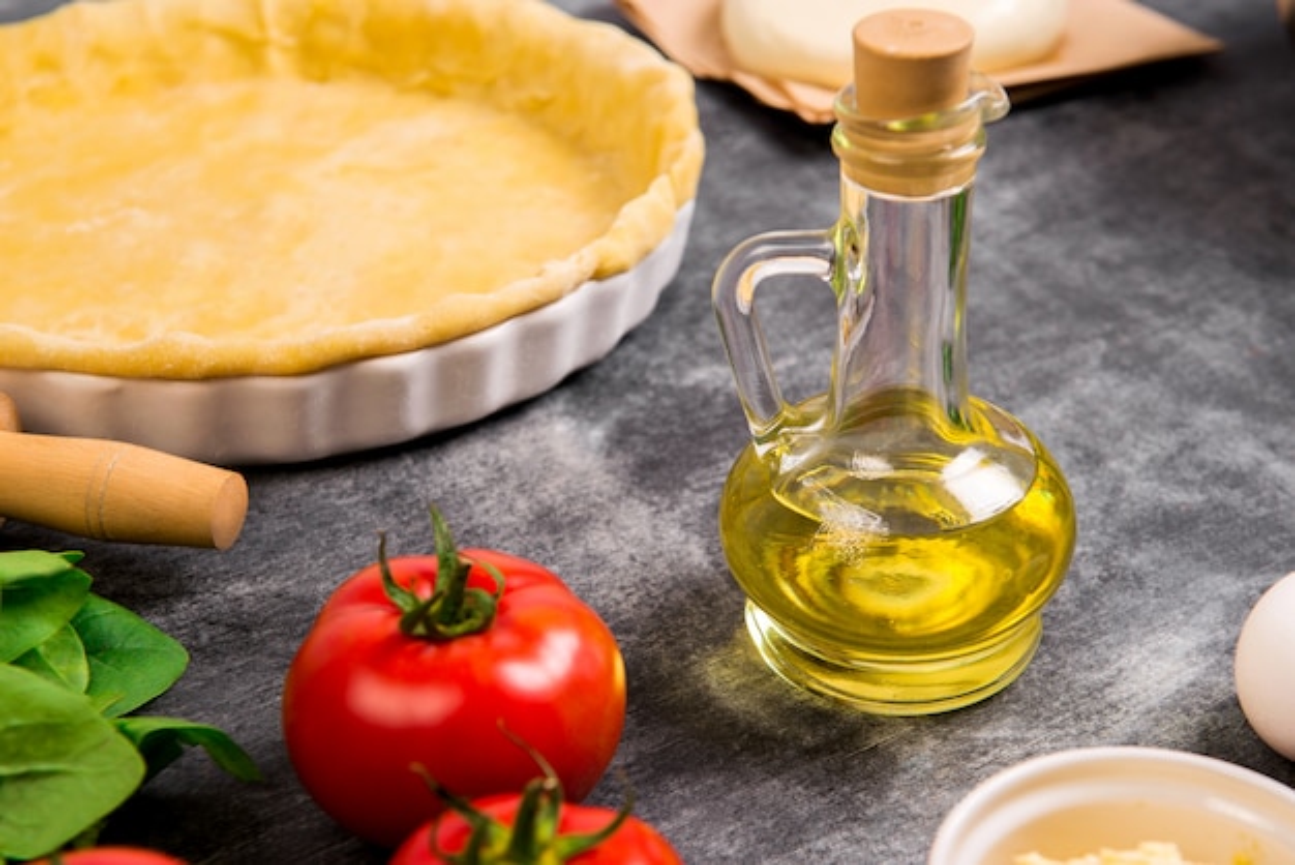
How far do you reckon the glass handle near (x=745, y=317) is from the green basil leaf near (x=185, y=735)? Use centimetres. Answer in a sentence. The estimated distance from the green basil leaf near (x=185, y=735) to the glass handle near (x=745, y=317) is 16.7 cm.
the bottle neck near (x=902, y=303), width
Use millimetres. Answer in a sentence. A grasp on the bottle neck near (x=902, y=303) requires a jaw opening of about 30 mm.
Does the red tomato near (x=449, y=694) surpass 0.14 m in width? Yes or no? No.
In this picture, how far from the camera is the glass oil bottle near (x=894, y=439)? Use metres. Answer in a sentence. In camera coordinates, the glass oil bottle near (x=894, y=439) has a depth of 0.624 m.
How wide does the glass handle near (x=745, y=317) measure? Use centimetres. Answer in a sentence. The glass handle near (x=745, y=317) is roughly 2.9 cm across.
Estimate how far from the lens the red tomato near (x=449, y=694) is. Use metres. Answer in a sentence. Measured from the camera, the red tomato near (x=449, y=694) is 0.561 m away.
